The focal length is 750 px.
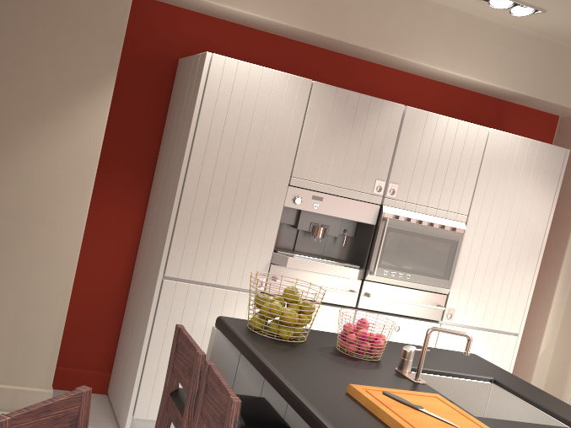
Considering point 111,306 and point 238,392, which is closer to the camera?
point 238,392

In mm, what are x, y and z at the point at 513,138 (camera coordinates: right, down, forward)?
(1462, -485, 4905)

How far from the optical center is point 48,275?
4.28 m

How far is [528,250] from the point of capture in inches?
200

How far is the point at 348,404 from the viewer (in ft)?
8.13

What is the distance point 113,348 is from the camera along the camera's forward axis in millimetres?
4915

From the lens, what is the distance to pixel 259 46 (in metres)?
4.98

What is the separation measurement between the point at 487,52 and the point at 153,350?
2943 millimetres

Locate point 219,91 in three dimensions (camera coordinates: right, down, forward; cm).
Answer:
(-37, -69, 418)

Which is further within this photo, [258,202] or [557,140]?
[557,140]

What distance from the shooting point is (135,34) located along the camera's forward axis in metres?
4.68

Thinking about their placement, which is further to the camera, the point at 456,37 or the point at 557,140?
the point at 557,140

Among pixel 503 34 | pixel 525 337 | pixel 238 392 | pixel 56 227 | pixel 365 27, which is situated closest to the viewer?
pixel 238 392

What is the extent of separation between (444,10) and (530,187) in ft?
4.22

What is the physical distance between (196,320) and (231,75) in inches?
55.9

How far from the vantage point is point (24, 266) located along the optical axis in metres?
4.22

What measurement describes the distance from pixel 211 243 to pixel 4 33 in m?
1.63

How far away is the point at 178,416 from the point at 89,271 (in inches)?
84.8

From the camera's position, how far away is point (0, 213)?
414 cm

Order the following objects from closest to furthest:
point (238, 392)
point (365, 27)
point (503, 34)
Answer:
point (238, 392)
point (365, 27)
point (503, 34)

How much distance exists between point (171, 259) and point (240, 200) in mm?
522

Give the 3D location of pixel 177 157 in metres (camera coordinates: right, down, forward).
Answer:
(-0.63, -0.32, 4.31)

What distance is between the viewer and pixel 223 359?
3343 mm
